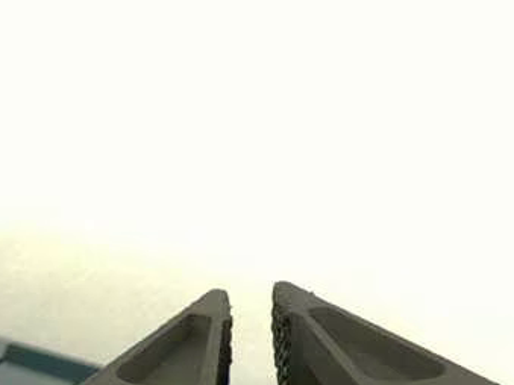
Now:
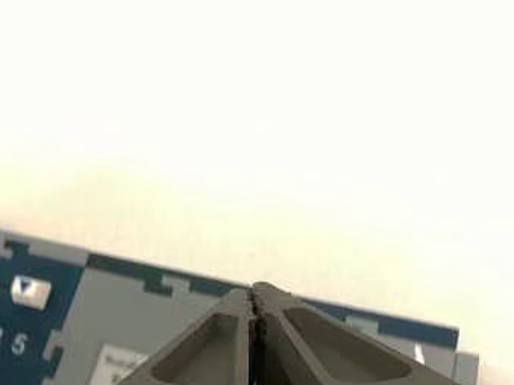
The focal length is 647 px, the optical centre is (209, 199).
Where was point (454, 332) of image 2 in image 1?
hidden
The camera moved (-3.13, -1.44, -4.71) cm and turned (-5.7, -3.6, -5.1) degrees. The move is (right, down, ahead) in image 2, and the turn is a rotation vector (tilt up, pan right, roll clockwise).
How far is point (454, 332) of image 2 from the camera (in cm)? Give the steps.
In image 1: hidden, so can't triangulate
Depth ≈ 30.7 cm
